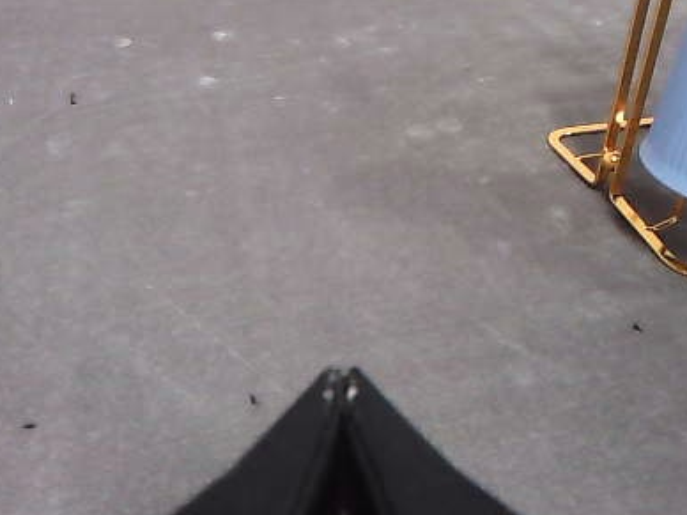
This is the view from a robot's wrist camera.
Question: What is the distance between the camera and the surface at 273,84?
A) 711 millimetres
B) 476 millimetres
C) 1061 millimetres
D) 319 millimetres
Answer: B

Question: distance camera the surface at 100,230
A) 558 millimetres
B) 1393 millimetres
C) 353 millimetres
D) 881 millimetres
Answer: C

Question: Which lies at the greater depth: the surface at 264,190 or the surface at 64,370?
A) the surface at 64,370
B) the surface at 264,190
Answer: B

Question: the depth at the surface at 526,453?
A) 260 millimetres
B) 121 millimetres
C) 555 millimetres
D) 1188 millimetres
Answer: A

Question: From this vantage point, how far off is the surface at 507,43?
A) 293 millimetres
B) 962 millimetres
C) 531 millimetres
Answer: C

